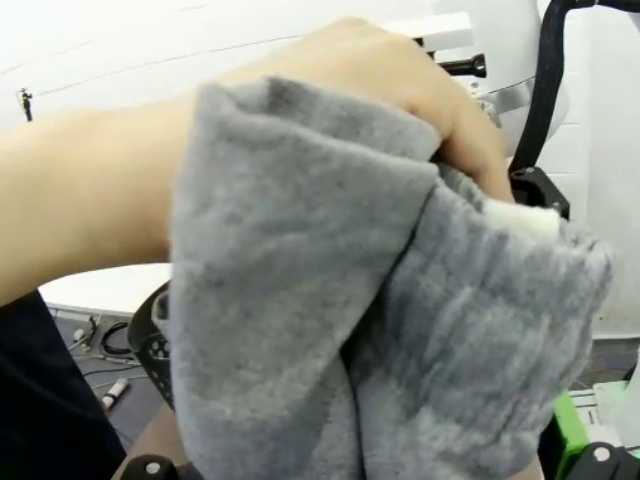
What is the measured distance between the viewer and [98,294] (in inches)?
42.68

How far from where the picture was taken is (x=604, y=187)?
1.302 m

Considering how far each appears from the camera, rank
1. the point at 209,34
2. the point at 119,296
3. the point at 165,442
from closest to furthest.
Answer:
the point at 165,442, the point at 119,296, the point at 209,34

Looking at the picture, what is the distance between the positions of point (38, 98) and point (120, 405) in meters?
1.392

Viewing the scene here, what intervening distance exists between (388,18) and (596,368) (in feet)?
4.741

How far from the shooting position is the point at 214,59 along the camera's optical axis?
1.324m

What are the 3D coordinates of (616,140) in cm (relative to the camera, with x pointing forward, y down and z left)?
(121.9, -31.3, -94.8)

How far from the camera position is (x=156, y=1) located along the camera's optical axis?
126.6cm

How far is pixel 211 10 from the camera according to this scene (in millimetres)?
1248

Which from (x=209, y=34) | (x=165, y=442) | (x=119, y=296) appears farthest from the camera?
(x=209, y=34)

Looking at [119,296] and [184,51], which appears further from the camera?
[184,51]

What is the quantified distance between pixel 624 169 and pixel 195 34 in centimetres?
144.9

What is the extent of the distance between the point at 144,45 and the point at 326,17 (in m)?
0.623

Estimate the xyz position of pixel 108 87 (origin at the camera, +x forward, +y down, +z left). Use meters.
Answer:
(1.451, -0.538, 0.759)

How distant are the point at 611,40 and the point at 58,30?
190.1cm

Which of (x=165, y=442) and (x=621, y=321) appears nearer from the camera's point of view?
(x=165, y=442)

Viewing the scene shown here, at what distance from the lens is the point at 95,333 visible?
2.362 metres

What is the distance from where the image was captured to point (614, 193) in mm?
1298

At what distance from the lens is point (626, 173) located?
125.6cm

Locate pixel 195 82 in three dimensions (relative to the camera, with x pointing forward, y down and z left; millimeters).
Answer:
(1375, -504, 403)

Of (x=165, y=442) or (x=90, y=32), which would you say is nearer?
(x=165, y=442)

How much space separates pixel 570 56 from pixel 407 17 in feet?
1.688

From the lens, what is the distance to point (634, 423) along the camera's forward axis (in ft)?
1.876
